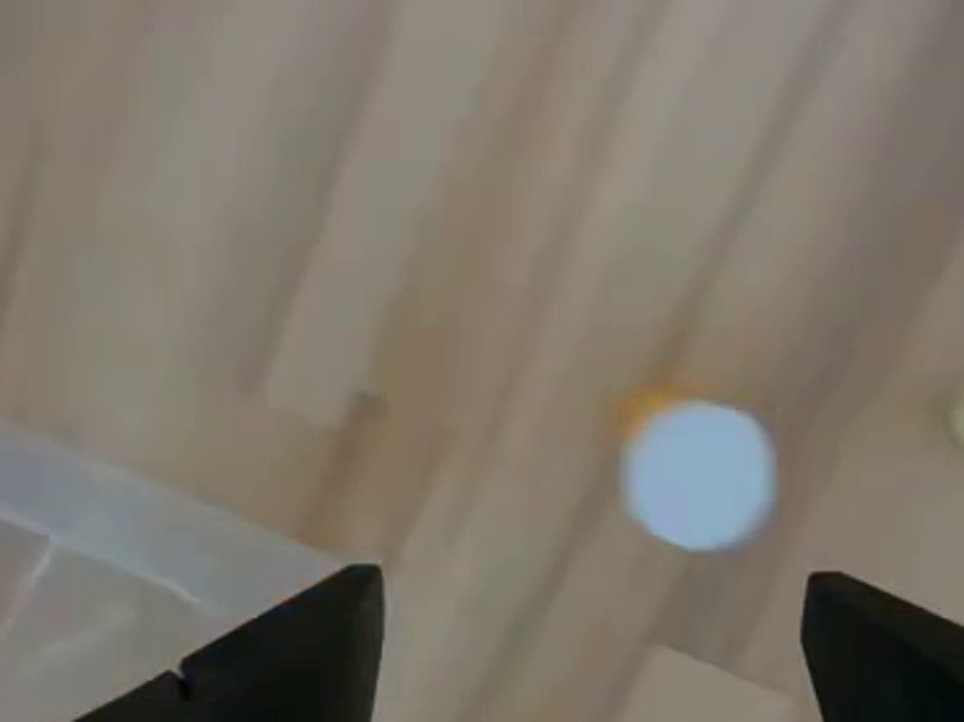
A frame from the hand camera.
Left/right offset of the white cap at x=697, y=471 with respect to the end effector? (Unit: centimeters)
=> right 1.8
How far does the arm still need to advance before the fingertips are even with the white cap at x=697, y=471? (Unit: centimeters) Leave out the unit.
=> 4.1
